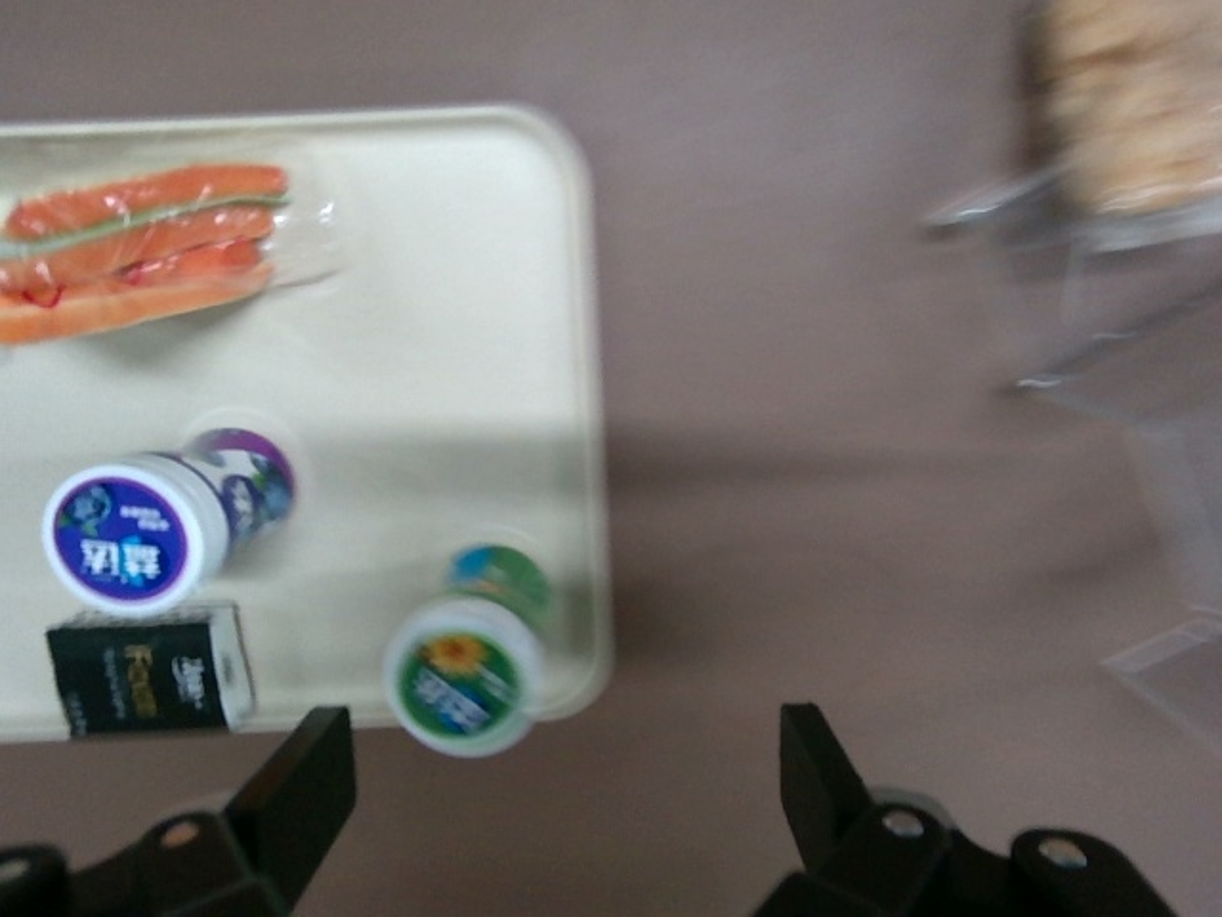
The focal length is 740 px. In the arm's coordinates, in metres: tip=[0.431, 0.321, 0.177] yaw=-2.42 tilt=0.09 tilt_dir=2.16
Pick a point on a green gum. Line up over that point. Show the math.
Green gum: pixel (459, 675)
Where the gripper would land: (603, 489)
Error right in the picture ≈ -0.048 m
Error up in the picture ≈ -0.041 m
Picture right, in the arm's axes = (cos(yaw), sin(yaw)) = (cos(-2.42), sin(-2.42)) = (-0.751, -0.661)
Picture up, in the arm's axes = (-sin(yaw), cos(yaw)) = (0.661, -0.751)
Move = error right * picture right + error up * picture up = -0.048 * (-0.751, -0.661) + (-0.041) * (0.661, -0.751) = (0.009, 0.063) m
Goal = tip + move = (0.431, 0.321) + (0.009, 0.063) = (0.440, 0.384) m
Length of the move = sqrt(0.009^2 + 0.063^2) = 0.064 m
Lined up before moving (within 0.02 m)? 0.064 >= 0.02, so no
